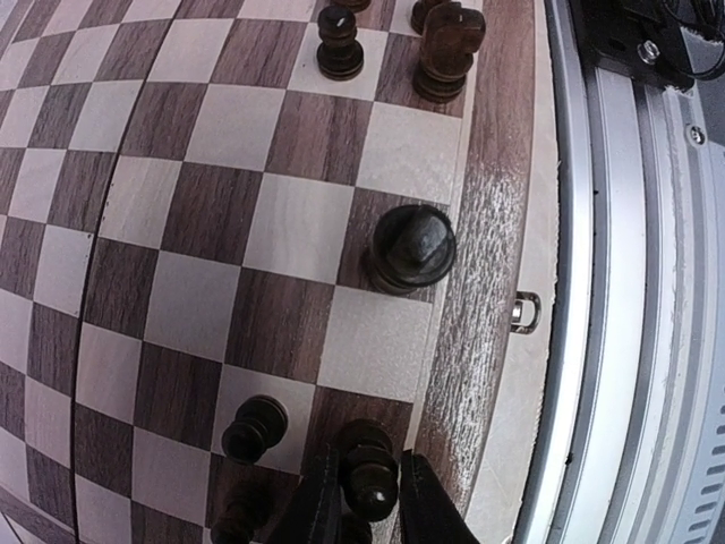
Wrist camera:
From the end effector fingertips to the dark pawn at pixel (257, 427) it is 3.0 centimetres.
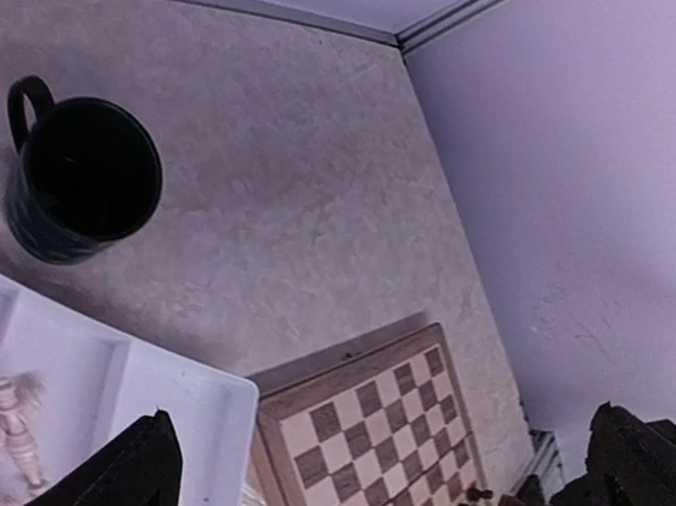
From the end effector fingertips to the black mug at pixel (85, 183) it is 30.5 centimetres.
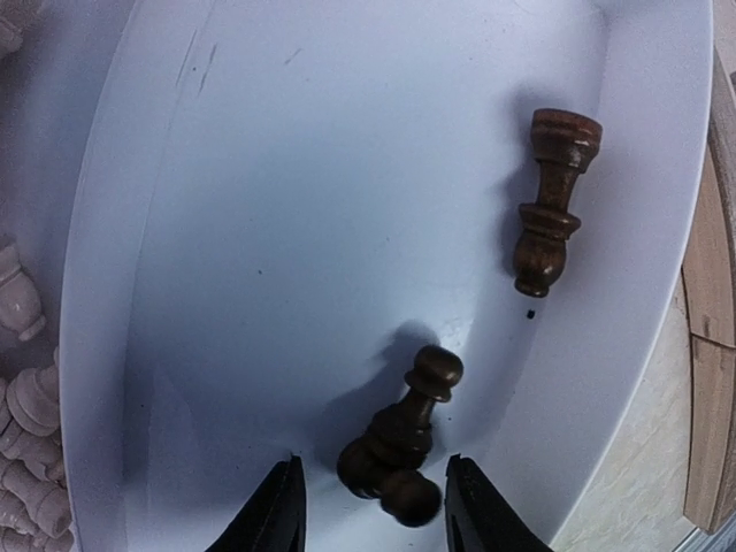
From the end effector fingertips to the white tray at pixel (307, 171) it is 7.5 centimetres.
